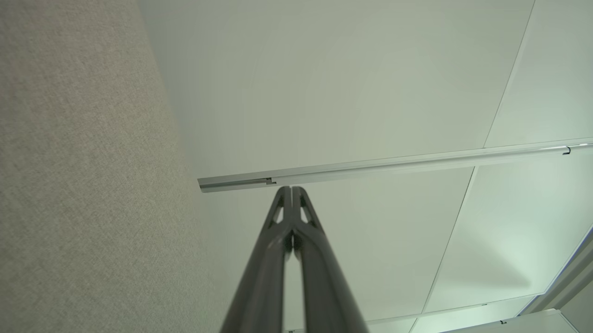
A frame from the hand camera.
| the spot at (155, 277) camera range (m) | 0.249 |
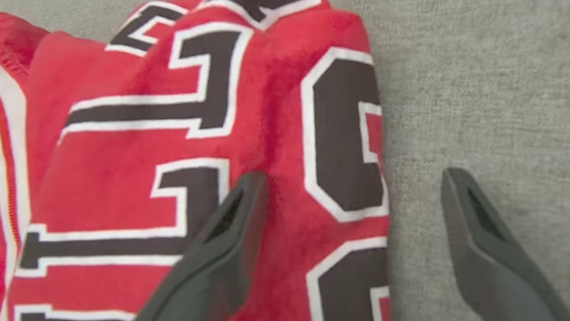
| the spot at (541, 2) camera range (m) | 0.099 |
